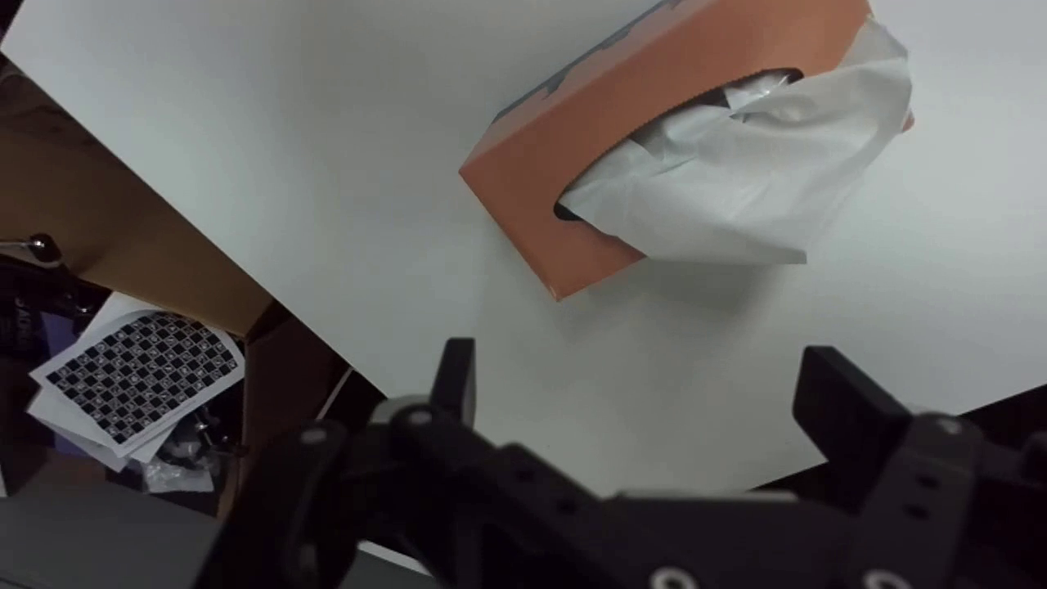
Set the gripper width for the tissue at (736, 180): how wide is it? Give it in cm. 15.8 cm
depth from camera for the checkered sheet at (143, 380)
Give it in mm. 1108 mm
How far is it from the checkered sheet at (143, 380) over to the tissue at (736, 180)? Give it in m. 1.163 m
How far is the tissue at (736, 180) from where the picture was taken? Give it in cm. 30.3 cm
